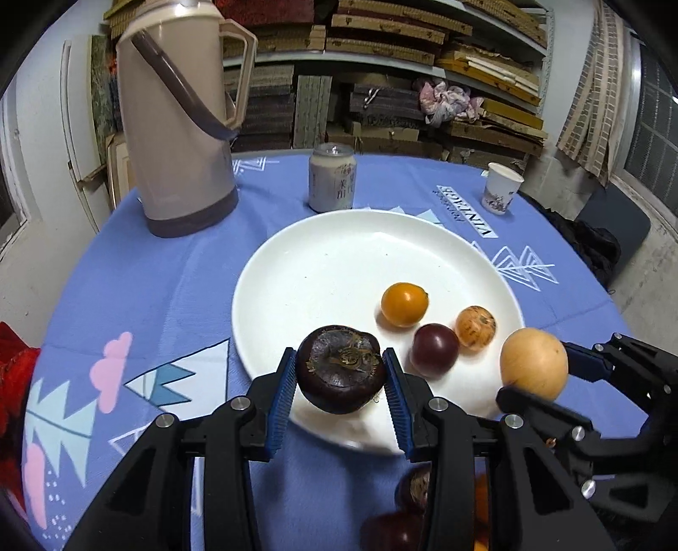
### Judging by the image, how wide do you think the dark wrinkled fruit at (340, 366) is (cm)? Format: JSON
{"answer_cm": 3.7}

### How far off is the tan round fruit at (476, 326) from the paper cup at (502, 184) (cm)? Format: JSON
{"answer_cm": 33.4}

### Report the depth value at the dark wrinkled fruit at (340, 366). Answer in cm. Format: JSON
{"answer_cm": 10.3}

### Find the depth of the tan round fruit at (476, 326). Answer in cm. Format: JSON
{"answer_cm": 18.7}

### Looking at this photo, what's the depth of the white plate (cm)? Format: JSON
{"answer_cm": 26.5}

